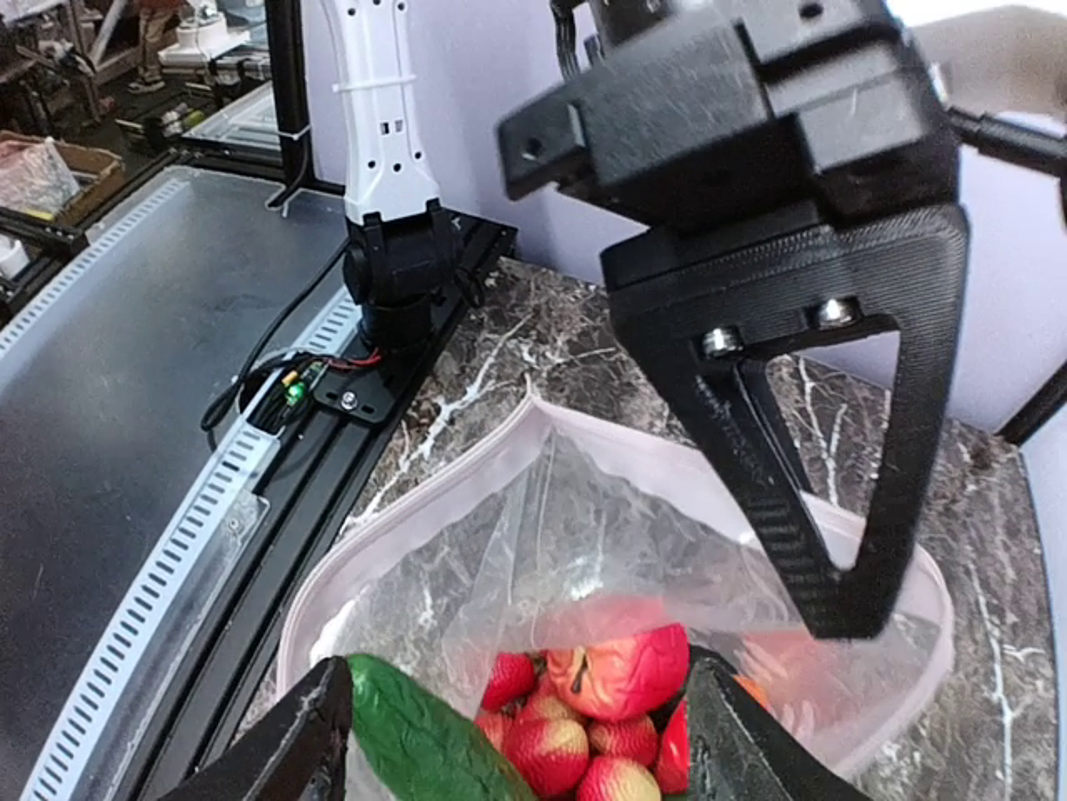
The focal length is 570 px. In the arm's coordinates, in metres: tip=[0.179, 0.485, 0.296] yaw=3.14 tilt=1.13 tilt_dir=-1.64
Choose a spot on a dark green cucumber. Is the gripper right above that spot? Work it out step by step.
Dark green cucumber: at (424, 750)
Where the gripper would land: (480, 738)
Gap right in the image ≈ -0.019 m
Gap up in the image ≈ -0.006 m
Image right, in the arm's axes = (cos(yaw), sin(yaw)) = (cos(3.14), sin(3.14)) = (-1.000, 0.002)
Image up, in the arm's axes = (-sin(yaw), cos(yaw)) = (-0.002, -1.000)
Move = gap right * image right + gap up * image up = -0.019 * (-1.000, 0.002) + (-0.006) * (-0.002, -1.000) = (0.019, 0.006) m
New position = tip + move = (0.179, 0.485) + (0.019, 0.006) = (0.198, 0.491) m
Distance to move = sqrt(0.019^2 + 0.006^2) = 0.01992 m
Lined up (within 0.02 m)? 0.01992 < 0.02, so yes
